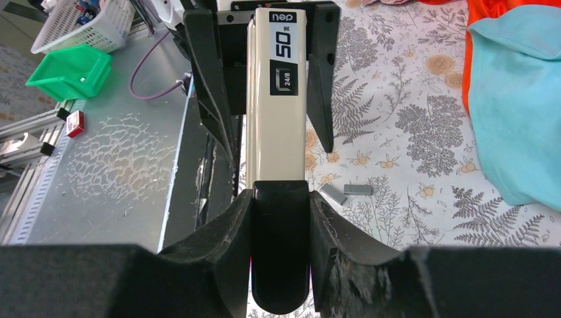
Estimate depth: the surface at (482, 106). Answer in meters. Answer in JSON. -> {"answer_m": 0.357}
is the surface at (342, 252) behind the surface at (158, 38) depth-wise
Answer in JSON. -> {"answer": false}
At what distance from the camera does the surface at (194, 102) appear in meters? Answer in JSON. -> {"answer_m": 0.592}
